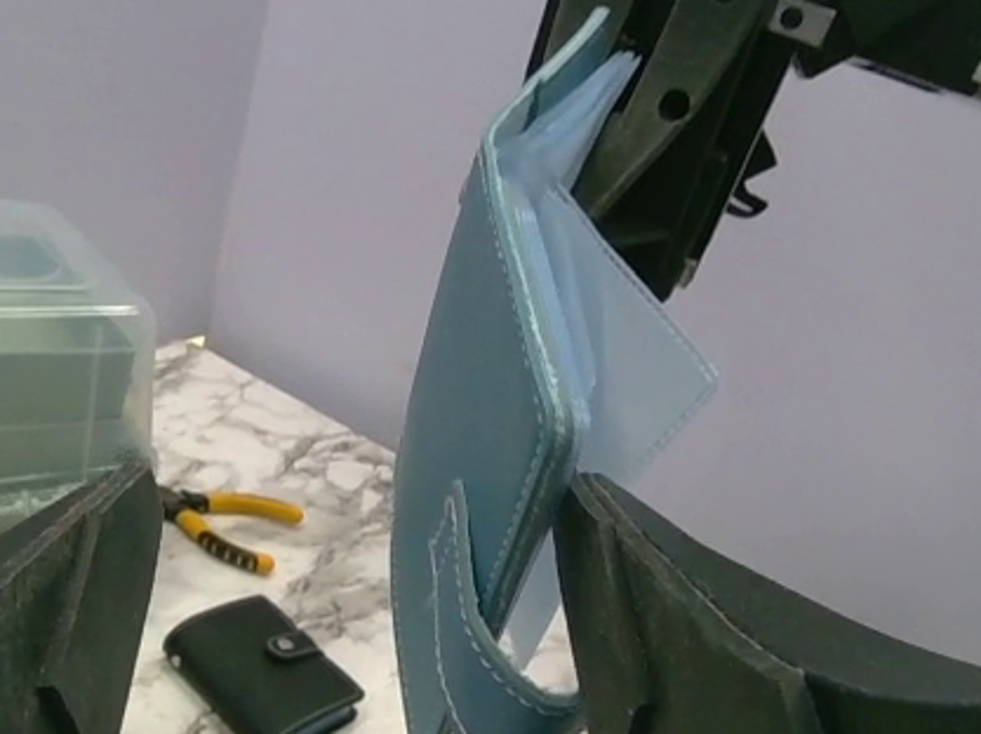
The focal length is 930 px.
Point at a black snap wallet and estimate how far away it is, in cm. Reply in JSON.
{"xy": [255, 666], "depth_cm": 54.1}
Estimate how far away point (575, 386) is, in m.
0.14
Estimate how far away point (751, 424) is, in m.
0.73
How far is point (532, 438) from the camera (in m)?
0.14
